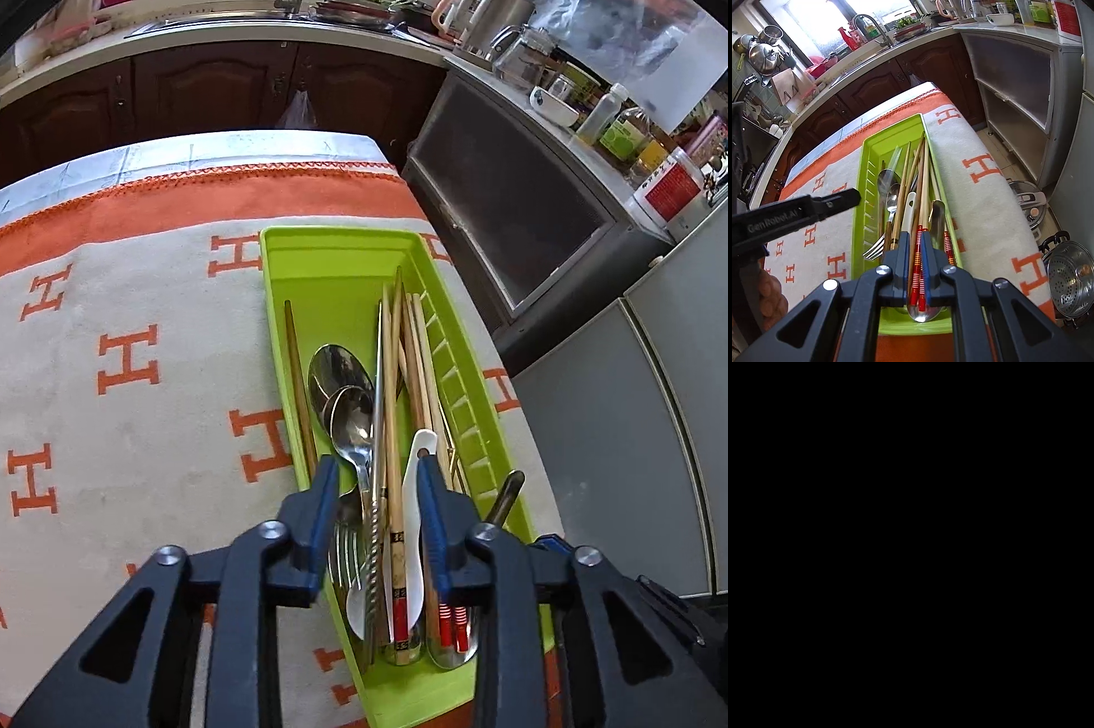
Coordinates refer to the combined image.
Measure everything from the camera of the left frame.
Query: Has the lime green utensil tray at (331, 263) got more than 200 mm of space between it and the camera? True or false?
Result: True.
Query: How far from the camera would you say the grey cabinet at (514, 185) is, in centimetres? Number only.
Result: 56.5
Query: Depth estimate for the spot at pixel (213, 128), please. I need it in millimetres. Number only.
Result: 617
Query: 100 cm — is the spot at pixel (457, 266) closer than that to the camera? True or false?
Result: True.
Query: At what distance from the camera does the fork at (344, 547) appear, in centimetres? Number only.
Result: 16.8
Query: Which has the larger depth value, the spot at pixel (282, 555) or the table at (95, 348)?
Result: table at (95, 348)
